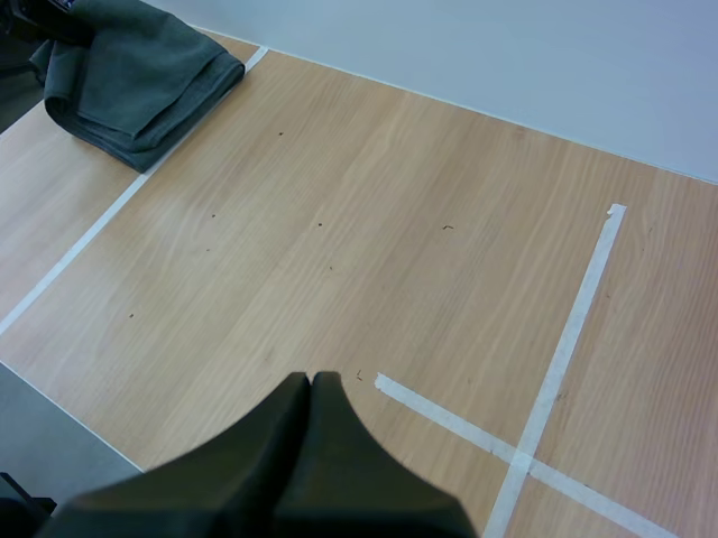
Distance from point (189, 86) to point (343, 341) in centimetres?
35.4 centimeters.
What's the distance from my viewpoint to point (500, 186) in centimetres?
41.3 centimeters.
What's the 3D distance point (63, 75) to point (435, 160) in centimetres?
41.8 centimeters.
